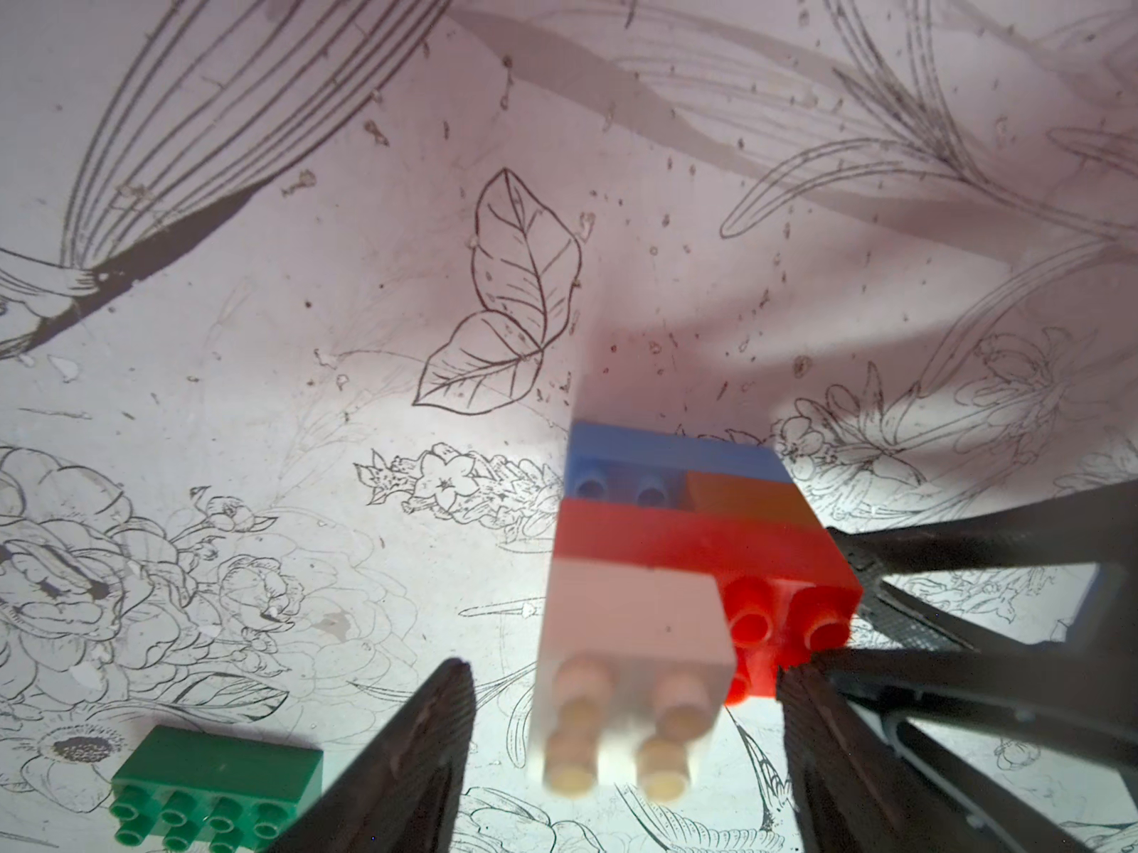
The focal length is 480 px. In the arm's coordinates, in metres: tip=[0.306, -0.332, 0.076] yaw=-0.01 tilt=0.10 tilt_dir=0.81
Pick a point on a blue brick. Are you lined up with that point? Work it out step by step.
Blue brick: at (623, 463)
Spot straight below the gripper: (633, 689)
Gap right in the image ~ 0.000 m
Gap up in the image ~ 0.023 m
Image right, in the arm's axes = (cos(yaw), sin(yaw)) = (cos(-0.01), sin(-0.01)) = (1.000, -0.010)
Image up, in the arm's axes = (-sin(yaw), cos(yaw)) = (0.010, 1.000)
Move = gap right * image right + gap up * image up = 0.000 * (1.000, -0.010) + 0.023 * (0.010, 1.000) = (0.000, 0.023) m
New position = tip + move = (0.306, -0.332) + (0.000, 0.023) = (0.306, -0.309) m
Distance to move = sqrt(0.000**2 + 0.023**2) = 0.023 m
Lined up (within 0.02 m)? 0.023 >= 0.02, so no
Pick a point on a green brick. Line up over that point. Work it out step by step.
Green brick: at (215, 789)
Spot straight below the gripper: (633, 689)
Gap right in the image ~ -0.152 m
Gap up in the image ~ -0.103 m
Image right, in the arm's axes = (cos(yaw), sin(yaw)) = (cos(-0.01), sin(-0.01)) = (1.000, -0.010)
Image up, in the arm's axes = (-sin(yaw), cos(yaw)) = (0.010, 1.000)
Move = gap right * image right + gap up * image up = -0.152 * (1.000, -0.010) + (-0.103) * (0.010, 1.000) = (-0.153, -0.101) m
New position = tip + move = (0.306, -0.332) + (-0.153, -0.101) = (0.153, -0.433) m
Distance to move = sqrt((-0.153)**2 + (-0.101)**2) = 0.183 m
Lined up to begin with (within 0.02 m)? 0.183 >= 0.02, so no
